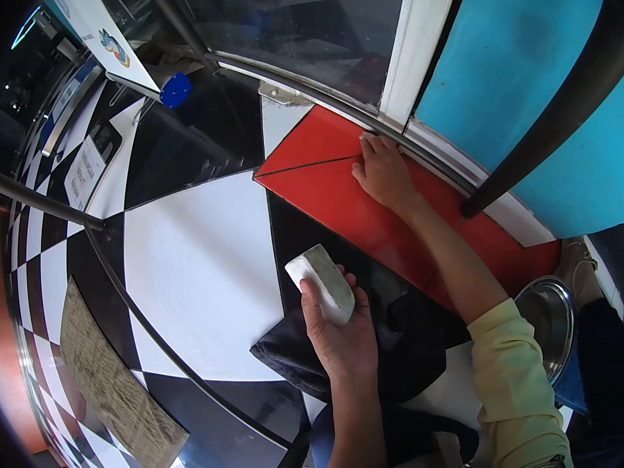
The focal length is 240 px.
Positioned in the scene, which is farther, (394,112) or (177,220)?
(177,220)

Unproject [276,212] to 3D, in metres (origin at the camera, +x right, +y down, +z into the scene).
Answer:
(-0.064, -0.038, 0.428)

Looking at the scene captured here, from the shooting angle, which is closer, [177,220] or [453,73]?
[453,73]

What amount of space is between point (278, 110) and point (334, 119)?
0.124 m

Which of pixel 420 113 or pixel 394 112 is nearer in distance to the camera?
pixel 420 113

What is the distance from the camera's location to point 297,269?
0.856 ft

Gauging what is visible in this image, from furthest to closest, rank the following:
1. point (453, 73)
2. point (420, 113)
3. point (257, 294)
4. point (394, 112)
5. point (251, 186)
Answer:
1. point (251, 186)
2. point (257, 294)
3. point (394, 112)
4. point (420, 113)
5. point (453, 73)

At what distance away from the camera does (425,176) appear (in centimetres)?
41.6

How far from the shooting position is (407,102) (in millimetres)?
294

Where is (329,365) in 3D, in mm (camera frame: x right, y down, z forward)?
(17, 139, 227)

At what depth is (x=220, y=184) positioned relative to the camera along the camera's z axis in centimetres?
45.4

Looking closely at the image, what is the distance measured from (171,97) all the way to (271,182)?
1.275 ft

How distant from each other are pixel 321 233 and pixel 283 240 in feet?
0.221

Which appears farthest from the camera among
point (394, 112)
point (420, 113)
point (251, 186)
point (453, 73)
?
point (251, 186)

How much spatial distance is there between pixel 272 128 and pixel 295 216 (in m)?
0.196

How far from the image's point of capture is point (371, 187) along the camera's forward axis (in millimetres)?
368

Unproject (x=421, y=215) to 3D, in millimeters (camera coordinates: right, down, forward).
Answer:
(154, -26, 314)

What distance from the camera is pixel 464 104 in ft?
0.721

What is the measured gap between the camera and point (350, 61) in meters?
0.443

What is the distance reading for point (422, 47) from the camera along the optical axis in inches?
7.45

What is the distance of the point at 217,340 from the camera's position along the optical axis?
0.398 m

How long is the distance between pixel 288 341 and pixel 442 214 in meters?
0.361

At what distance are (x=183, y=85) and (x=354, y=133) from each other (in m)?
0.466
